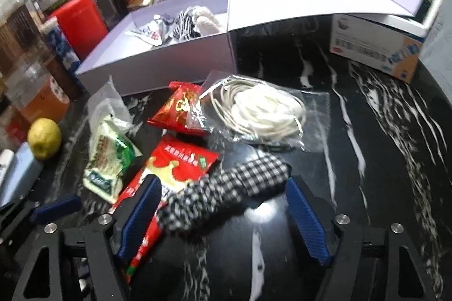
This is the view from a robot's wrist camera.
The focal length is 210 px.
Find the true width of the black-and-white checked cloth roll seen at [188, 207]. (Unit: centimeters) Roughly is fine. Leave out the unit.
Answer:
2
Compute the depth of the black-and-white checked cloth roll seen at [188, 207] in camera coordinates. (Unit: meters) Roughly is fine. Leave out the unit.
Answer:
0.12
